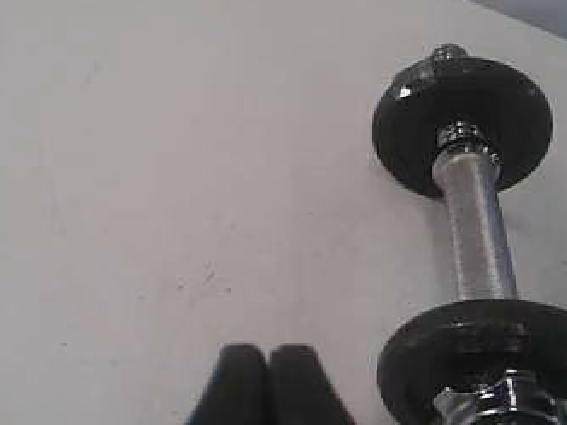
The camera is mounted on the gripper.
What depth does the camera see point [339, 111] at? 19.7 inches
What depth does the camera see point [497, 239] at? 13.9 inches
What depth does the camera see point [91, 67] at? 16.5 inches
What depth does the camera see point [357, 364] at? 13.7 inches
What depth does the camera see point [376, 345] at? 14.1 inches
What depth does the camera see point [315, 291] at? 14.5 inches
